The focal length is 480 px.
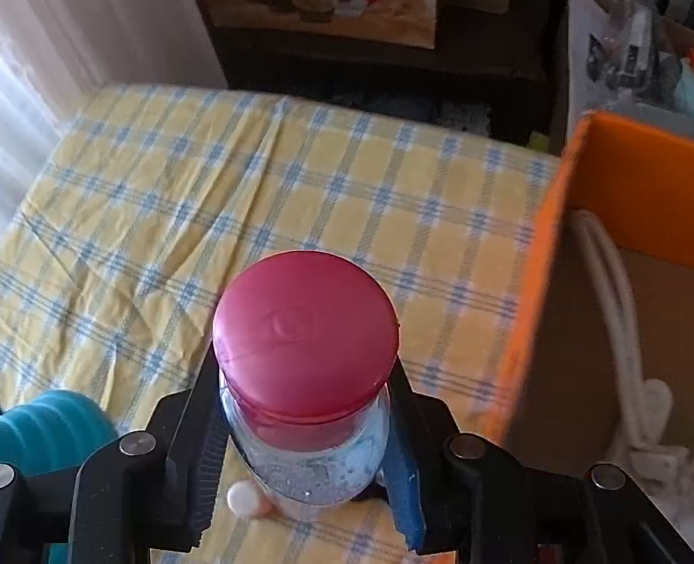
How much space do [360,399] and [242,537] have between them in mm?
185

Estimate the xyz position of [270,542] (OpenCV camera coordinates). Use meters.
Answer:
(-0.034, 0.131, 0.212)

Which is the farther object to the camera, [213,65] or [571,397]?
[213,65]

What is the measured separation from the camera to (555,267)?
9.53 inches

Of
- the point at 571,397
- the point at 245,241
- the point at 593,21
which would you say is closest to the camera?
the point at 571,397

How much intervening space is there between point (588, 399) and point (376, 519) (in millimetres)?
120

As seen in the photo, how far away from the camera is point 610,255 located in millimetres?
221

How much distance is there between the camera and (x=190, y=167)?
0.965 feet

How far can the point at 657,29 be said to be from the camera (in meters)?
0.452

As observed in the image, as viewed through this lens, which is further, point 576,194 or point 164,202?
point 164,202

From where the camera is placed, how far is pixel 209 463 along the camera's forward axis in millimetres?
82

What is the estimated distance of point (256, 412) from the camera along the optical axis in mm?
77

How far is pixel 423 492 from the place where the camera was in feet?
0.247

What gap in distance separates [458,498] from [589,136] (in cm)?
17.5

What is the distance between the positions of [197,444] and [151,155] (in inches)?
10.69

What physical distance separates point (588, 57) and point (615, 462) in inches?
18.57

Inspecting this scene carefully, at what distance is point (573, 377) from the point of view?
0.224 m

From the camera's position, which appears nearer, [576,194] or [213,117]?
[576,194]

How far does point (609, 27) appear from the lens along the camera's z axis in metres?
0.477

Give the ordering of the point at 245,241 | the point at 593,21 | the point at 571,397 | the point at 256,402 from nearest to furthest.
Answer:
the point at 256,402 → the point at 571,397 → the point at 245,241 → the point at 593,21

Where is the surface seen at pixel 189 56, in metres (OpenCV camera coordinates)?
(-0.184, -0.265, 0.499)

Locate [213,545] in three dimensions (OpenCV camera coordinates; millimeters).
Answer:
(-64, 137, 212)

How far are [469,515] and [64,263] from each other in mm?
296
